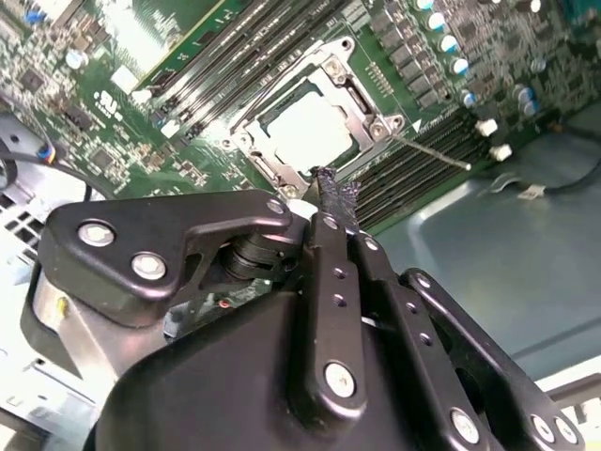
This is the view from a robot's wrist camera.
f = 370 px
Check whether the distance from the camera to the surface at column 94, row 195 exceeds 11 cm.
Yes
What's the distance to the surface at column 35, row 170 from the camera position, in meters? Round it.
0.27 m
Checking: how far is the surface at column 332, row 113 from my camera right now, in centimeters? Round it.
22 cm
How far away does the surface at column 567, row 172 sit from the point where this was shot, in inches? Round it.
8 in
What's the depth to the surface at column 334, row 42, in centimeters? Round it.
21 cm
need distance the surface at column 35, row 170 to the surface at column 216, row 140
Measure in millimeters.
143 mm
